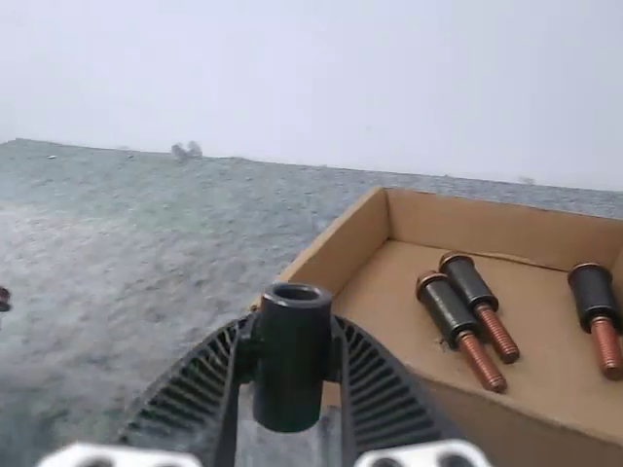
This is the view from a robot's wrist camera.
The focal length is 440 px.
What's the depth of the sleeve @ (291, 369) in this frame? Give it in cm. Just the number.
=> 11
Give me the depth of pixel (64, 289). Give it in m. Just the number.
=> 0.30
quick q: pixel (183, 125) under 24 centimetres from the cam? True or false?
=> False
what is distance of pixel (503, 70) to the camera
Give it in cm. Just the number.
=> 36
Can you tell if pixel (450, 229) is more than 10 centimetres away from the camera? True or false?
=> True
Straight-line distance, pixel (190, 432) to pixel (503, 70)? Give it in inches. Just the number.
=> 15
